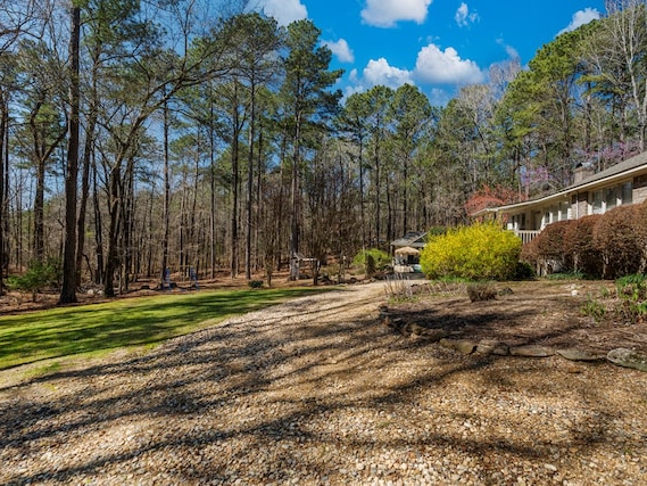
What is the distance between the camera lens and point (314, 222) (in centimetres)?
2147

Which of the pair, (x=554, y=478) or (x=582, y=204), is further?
(x=582, y=204)

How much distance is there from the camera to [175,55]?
10.1 meters

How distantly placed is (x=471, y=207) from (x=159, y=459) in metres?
24.5

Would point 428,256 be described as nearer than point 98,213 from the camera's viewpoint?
Yes

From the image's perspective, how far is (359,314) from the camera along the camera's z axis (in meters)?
6.04

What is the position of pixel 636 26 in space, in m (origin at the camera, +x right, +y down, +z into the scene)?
(14.22, -9.82, 14.63)

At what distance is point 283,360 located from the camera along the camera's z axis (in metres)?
4.18

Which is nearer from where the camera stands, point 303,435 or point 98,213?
point 303,435

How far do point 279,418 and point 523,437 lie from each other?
186cm

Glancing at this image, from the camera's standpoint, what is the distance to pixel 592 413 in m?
2.35

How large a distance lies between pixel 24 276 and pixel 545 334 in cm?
1389

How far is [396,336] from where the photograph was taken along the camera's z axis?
4541 millimetres

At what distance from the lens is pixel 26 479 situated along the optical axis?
91.0 inches

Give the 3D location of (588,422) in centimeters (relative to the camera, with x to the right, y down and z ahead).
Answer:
(186, 126, 226)

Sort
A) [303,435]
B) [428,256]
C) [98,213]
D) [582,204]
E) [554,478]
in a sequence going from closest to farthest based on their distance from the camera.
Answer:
1. [554,478]
2. [303,435]
3. [428,256]
4. [582,204]
5. [98,213]

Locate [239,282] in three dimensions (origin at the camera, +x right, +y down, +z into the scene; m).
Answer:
(-4.29, 2.03, 16.93)

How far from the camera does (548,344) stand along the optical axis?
3507mm

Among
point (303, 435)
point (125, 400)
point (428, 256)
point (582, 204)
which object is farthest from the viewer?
point (582, 204)

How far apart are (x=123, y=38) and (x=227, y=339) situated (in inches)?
400

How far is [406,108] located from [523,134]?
30.1ft

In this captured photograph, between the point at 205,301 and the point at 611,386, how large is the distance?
28.1ft

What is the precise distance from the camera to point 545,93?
18.8 m
